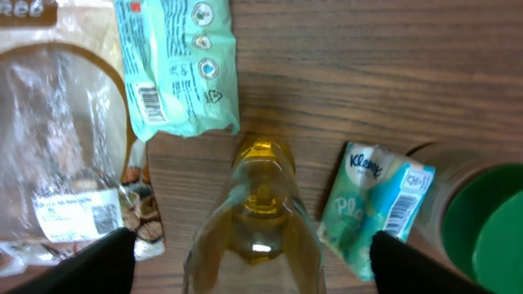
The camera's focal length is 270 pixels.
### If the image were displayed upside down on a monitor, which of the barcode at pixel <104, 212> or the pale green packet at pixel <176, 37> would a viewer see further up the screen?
the barcode

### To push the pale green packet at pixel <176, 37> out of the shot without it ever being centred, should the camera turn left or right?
right

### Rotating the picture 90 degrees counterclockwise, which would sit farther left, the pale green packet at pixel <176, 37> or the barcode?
the pale green packet

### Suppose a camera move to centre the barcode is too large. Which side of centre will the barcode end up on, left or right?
right

